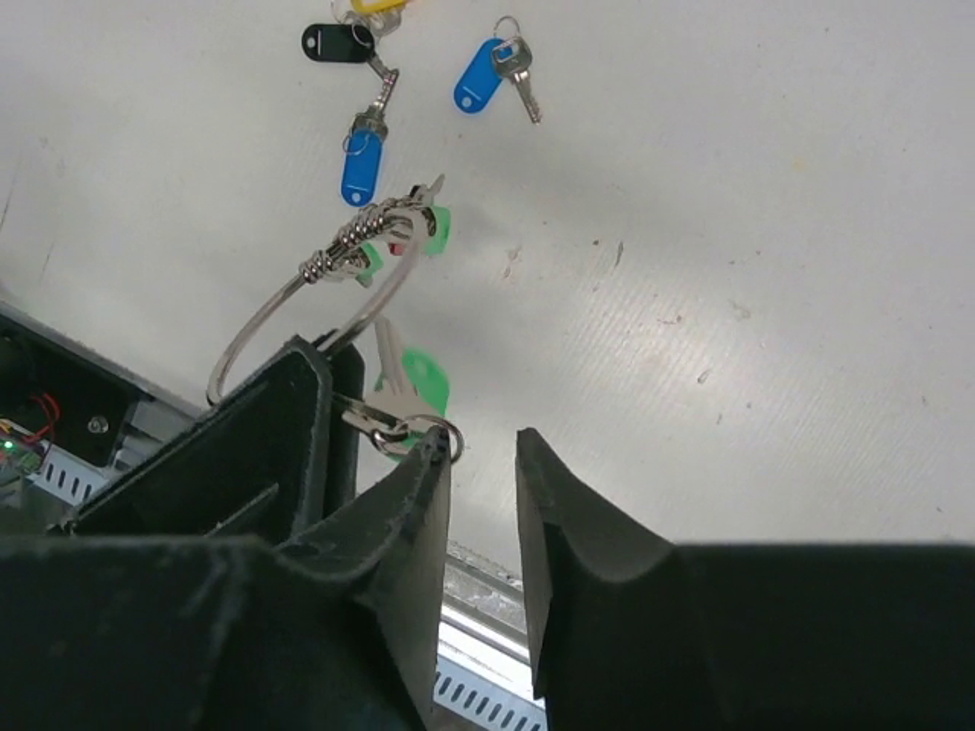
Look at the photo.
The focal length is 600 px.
Operator: How far in front of the tool tip does the black key at (326, 41) sit along the tool axis, ignoring sideways offset in cm?
Robot: About 31.8 centimeters, forward only.
Operator: How far in front of the tool tip does the blue key at (479, 82) sit along the tool axis, ignoring sideways offset in cm?
Robot: About 29.2 centimeters, forward only.
Operator: The black key at (326, 41) is on the left or the right of the end effector?
Robot: The black key at (326, 41)? left.
Operator: Looking at the image, how far left or right of the fingertips is the blue key at (479, 82) in cm?
Robot: I'd say 0.6 centimeters to the left.
